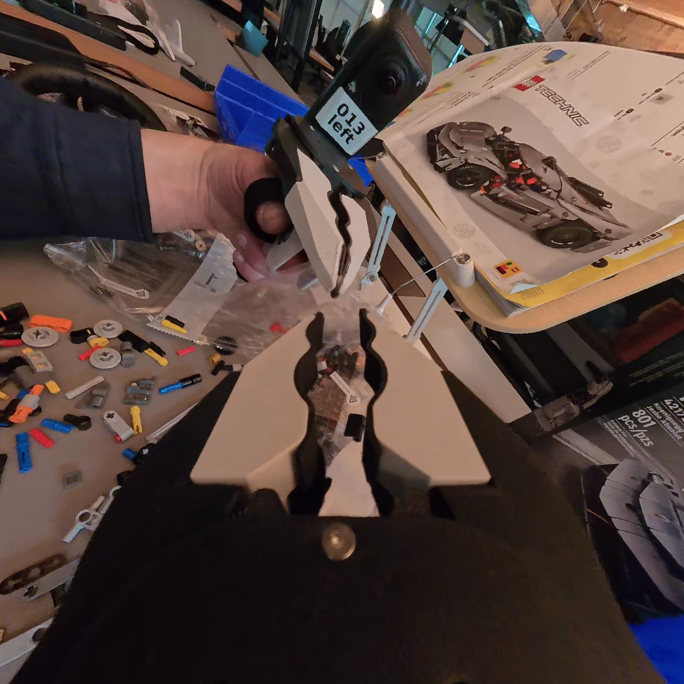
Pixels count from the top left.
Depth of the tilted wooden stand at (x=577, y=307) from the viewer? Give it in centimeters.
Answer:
About 23.0 cm.
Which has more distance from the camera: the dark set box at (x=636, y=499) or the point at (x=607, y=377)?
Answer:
The point at (x=607, y=377) sits farther back.
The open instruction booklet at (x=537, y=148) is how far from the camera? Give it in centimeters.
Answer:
Close to 28.6 cm.
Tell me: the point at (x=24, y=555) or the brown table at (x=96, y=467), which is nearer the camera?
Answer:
Looks like the point at (x=24, y=555).
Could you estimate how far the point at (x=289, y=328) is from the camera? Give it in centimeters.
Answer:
It's 33.5 cm away.
